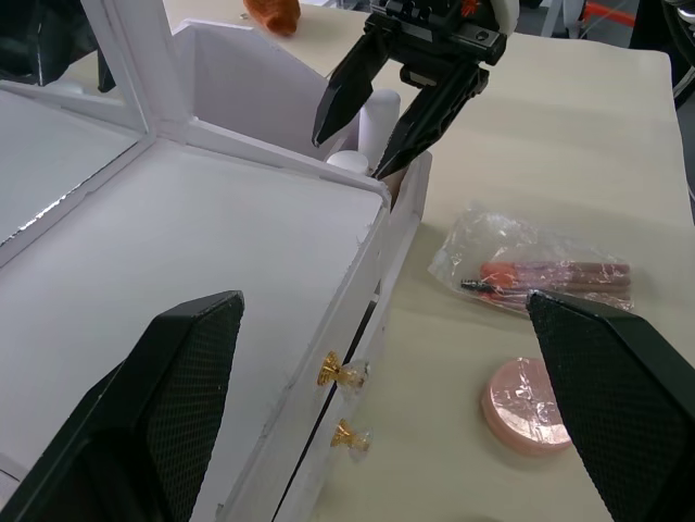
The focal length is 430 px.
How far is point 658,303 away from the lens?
293 mm

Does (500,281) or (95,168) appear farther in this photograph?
(500,281)

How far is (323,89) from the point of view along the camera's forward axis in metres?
0.279

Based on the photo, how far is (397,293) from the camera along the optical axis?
12.10 inches

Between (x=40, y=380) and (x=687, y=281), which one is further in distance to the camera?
(x=687, y=281)

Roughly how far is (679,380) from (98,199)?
8.29 inches

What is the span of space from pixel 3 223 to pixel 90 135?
0.056 metres

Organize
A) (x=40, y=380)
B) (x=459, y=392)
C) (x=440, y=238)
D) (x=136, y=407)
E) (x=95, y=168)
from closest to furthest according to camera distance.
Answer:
(x=136, y=407) → (x=40, y=380) → (x=95, y=168) → (x=459, y=392) → (x=440, y=238)

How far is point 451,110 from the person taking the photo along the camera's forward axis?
21.8 cm

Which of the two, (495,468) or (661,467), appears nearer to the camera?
(661,467)

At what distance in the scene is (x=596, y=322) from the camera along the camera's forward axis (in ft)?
0.243

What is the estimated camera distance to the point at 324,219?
18.7cm

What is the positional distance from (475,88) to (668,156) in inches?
11.77

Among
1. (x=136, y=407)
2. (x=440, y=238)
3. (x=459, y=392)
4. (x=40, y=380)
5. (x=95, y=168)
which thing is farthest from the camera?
(x=440, y=238)

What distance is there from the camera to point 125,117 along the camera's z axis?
0.196 m

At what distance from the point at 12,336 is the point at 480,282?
261 millimetres

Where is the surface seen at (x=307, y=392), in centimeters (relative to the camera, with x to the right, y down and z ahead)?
(-1.5, 4.8, 15.6)

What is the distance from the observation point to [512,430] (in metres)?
0.232

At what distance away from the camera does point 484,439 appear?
23.7cm

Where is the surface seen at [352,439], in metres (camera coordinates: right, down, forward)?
(0.002, 0.087, 0.206)

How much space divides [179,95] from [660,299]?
33.1 centimetres

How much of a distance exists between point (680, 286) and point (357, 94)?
266mm

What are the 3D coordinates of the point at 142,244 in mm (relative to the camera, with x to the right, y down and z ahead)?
(-85, -7, 176)
